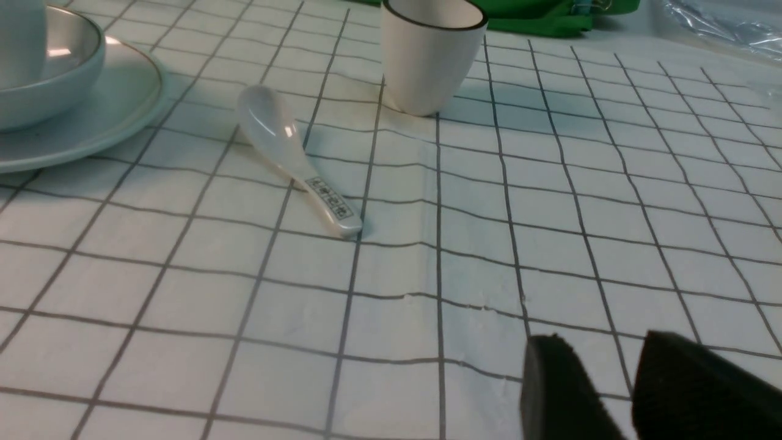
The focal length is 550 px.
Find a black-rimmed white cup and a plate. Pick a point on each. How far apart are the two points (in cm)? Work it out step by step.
Black-rimmed white cup: pixel (432, 55), depth ~ 39.1 cm
Plate: pixel (125, 116), depth ~ 35.9 cm
Offset in the image plane ~ 20.5 cm
Depth offset = 39.1 - 35.9 = 3.2 cm
Distance = sqrt(offset in the image plane**2 + depth offset**2) = sqrt(20.5**2 + 3.2**2) = 20.7 cm
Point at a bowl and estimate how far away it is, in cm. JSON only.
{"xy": [74, 88], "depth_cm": 32.5}
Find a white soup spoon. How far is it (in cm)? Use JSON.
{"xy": [293, 160], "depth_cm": 35.9}
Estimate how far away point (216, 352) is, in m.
0.25
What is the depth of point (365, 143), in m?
0.40
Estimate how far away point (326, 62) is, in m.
0.48
